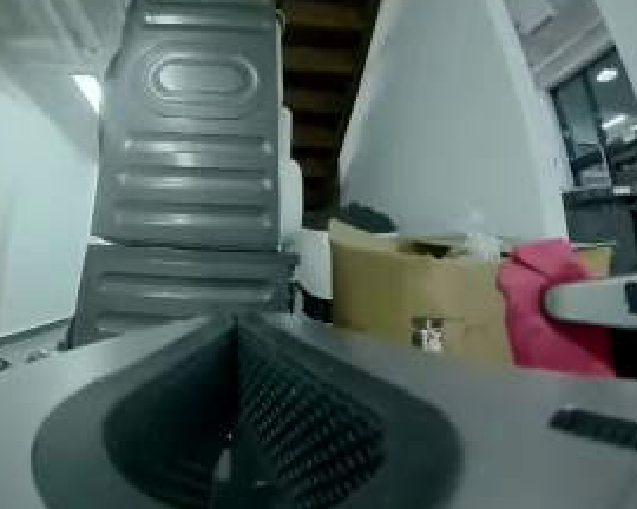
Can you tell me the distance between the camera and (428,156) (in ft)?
5.370

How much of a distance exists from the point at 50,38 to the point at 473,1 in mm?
2633

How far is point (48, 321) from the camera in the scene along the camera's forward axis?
306.3 centimetres

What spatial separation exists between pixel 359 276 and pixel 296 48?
1.511m

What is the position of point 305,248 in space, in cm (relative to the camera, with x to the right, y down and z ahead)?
(-5.5, -2.4, 159.8)

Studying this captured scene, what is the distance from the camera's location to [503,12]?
43.57 inches

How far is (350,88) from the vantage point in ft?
6.609

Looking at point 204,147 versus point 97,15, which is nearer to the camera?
point 204,147

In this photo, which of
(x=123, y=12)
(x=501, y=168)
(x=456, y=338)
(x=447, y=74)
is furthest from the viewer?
(x=123, y=12)

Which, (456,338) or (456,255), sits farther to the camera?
(456,255)

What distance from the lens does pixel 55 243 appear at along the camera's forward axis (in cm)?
309.9

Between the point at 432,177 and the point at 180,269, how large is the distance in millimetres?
1221

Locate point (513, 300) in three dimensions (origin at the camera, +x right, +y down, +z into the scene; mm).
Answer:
(149, 40, 279)

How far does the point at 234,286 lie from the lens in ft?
2.781

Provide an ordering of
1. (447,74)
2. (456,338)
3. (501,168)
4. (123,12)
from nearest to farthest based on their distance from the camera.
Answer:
(456,338) → (501,168) → (447,74) → (123,12)

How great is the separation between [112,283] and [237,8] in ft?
2.843

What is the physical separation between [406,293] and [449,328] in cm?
10.7

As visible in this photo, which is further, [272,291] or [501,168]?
[501,168]

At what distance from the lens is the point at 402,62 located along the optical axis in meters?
1.737

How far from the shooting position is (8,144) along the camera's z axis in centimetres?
200.0

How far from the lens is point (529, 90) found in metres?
1.093

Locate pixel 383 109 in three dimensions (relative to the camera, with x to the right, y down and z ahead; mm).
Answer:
(413, -836, 2017)

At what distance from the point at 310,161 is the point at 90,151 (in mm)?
2842
